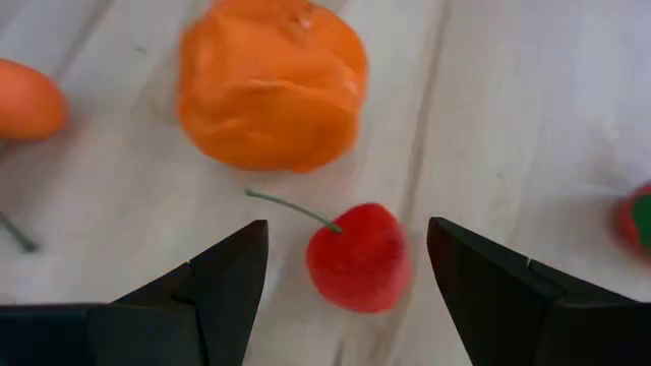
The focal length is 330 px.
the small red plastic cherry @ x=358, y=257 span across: 35 mm
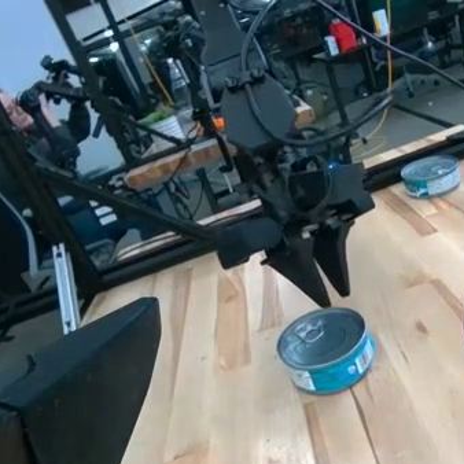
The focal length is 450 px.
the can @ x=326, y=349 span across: 80 mm
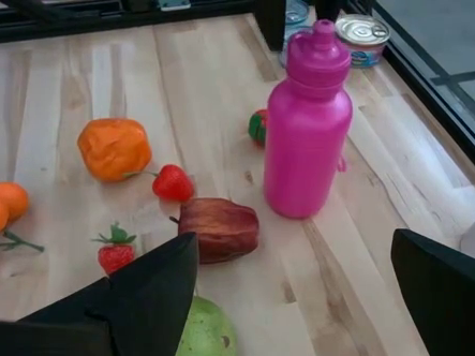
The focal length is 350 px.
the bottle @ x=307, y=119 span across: 69 mm
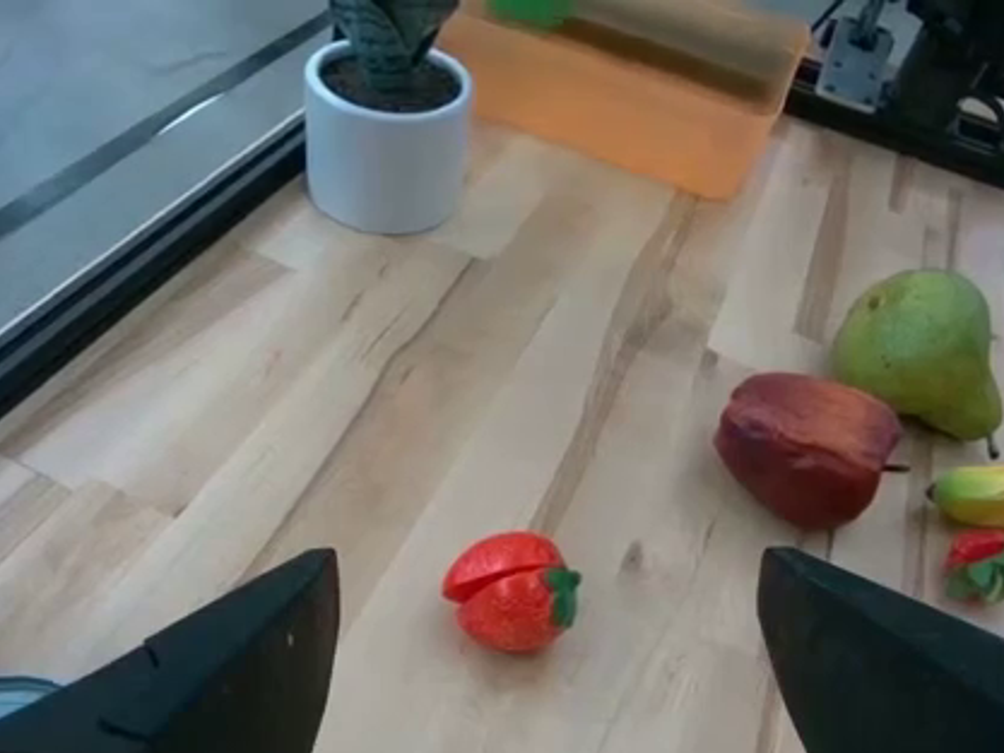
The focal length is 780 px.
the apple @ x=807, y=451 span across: 73 mm
